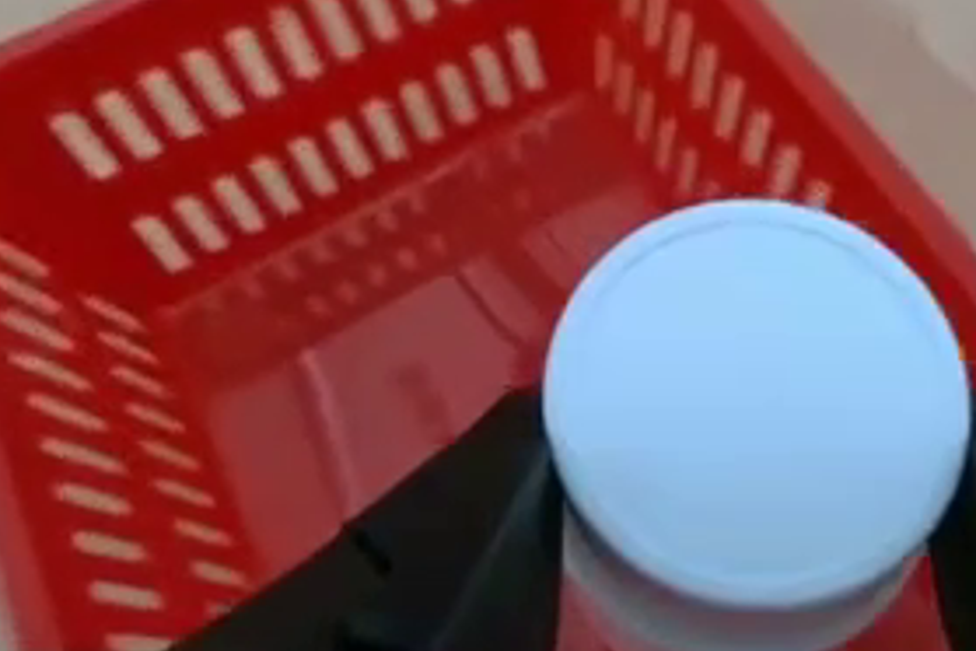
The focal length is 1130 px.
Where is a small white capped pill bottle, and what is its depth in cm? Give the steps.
Position in the image: (757, 439)
Edges: (559, 471), (967, 411)
Size in pixels = sqrt((967 - 559)^2 + (471 - 411)^2) = 412 px
Actual size: about 3.4 cm
Distance from the camera = focal length * actual size / size in pixels = 1130 * 3.4 / 412 = 9.3 cm
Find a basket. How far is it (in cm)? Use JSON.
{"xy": [201, 201], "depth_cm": 18.7}
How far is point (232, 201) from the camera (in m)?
0.190
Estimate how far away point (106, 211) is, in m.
0.178
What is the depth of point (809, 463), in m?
0.089
